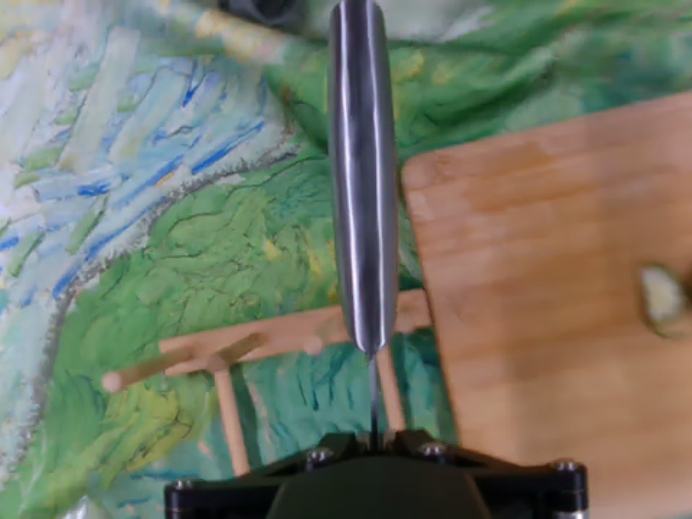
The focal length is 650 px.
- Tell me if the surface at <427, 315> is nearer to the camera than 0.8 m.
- yes
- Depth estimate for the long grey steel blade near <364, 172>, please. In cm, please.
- 15.1 cm.
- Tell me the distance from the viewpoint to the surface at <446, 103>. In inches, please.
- Approximately 14.4 in.
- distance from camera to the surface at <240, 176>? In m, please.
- Somewhere near 0.389 m.
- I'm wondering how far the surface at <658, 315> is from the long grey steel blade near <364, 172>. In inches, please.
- I get 10.6 in.
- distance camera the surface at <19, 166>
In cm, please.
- The surface at <19, 166> sits about 39.9 cm away.
